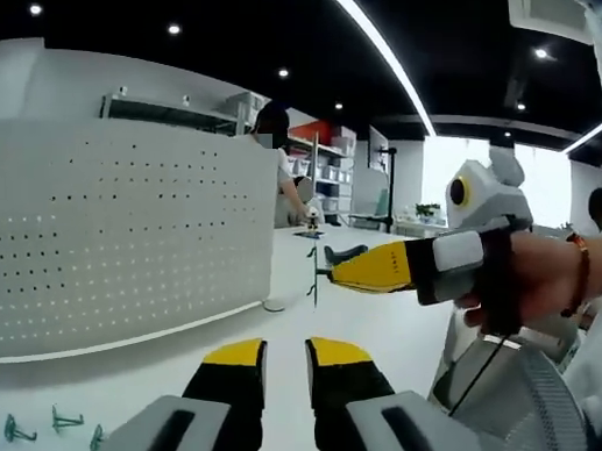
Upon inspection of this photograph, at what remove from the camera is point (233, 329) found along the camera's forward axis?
17.47 inches

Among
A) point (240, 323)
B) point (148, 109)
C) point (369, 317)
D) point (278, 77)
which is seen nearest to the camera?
point (240, 323)

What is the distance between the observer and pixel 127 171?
296mm

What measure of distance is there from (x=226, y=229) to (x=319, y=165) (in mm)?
4029

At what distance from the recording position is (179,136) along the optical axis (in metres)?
0.355

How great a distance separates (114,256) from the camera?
0.969ft

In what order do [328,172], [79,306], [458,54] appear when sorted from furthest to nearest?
[328,172], [458,54], [79,306]

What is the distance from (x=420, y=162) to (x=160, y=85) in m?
5.366

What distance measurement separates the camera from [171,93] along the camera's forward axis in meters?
2.382

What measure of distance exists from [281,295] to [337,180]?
421.8 centimetres

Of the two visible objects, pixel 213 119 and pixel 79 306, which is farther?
pixel 213 119

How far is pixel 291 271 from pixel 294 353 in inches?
18.20

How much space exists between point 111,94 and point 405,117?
5175mm

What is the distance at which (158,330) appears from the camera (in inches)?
14.38

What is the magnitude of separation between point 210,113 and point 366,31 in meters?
1.802

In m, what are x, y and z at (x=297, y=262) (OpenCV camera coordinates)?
(-0.013, 0.144, 0.961)

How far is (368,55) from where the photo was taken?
2.705 meters

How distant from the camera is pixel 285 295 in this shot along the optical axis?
2.077 ft

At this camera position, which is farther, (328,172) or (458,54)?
(328,172)

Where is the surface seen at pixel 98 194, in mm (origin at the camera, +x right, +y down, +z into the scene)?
(-290, -45, 264)

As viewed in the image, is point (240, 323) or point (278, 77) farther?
point (278, 77)

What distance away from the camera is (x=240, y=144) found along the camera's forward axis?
46.0 cm

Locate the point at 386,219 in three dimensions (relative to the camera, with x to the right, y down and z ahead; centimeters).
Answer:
(75.0, -5.5, 208.2)
